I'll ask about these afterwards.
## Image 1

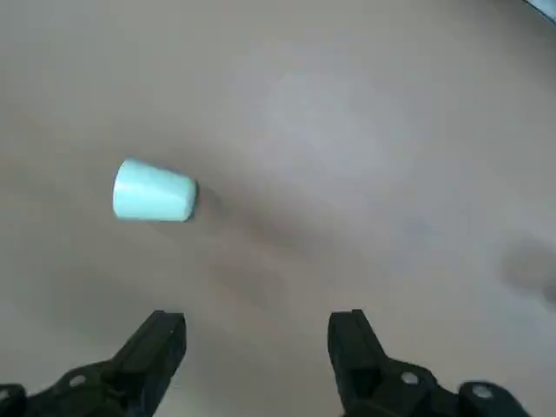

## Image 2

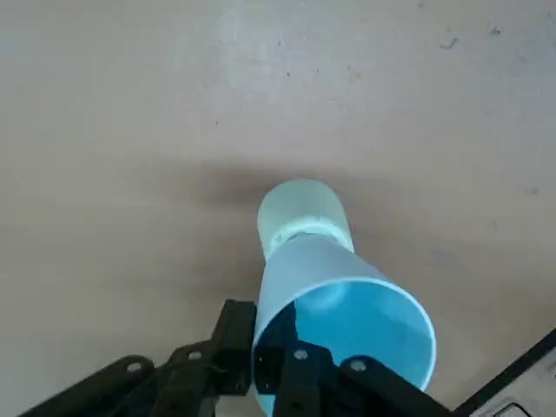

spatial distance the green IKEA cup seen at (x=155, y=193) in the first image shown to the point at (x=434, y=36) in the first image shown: 401 millimetres
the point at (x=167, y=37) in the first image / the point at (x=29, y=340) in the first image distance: 485 millimetres
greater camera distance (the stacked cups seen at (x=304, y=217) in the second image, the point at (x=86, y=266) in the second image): the point at (x=86, y=266) in the second image
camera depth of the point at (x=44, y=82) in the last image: 255 millimetres
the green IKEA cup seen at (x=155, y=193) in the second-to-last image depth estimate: 407 millimetres
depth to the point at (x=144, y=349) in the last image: 319 millimetres
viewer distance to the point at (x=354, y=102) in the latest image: 265 millimetres
